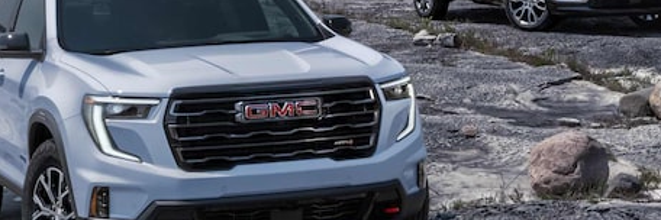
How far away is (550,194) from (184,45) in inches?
128

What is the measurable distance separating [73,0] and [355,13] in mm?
14772

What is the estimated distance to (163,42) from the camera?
25.6ft

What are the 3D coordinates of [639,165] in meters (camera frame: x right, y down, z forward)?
(2.26, 0.41, 10.90)

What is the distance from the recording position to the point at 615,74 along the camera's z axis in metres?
15.4

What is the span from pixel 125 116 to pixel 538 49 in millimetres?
11194

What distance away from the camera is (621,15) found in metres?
18.5

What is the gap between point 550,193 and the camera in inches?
392

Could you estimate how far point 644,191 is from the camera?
9831mm

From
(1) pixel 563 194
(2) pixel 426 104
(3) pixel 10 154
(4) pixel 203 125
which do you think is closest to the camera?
(4) pixel 203 125

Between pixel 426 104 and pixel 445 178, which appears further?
pixel 426 104

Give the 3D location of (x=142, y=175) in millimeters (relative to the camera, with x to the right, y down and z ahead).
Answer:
(-844, 297, 6650)

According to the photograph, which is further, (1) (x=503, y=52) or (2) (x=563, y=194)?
(1) (x=503, y=52)

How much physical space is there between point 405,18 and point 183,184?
15.4 meters

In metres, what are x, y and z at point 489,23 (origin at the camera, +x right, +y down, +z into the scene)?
(2.18, -1.18, 20.36)

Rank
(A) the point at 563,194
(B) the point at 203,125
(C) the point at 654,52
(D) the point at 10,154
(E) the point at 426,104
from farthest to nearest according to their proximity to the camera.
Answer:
(C) the point at 654,52 > (E) the point at 426,104 > (A) the point at 563,194 > (D) the point at 10,154 > (B) the point at 203,125

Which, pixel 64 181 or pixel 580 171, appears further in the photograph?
pixel 580 171

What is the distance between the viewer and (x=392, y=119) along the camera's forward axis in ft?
23.4

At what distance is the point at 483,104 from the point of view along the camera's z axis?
13816 millimetres

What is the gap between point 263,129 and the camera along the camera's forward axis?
6822 mm

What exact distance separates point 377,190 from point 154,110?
1.11 meters

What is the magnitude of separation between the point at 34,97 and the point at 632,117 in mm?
6851

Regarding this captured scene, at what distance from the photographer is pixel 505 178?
1077 centimetres
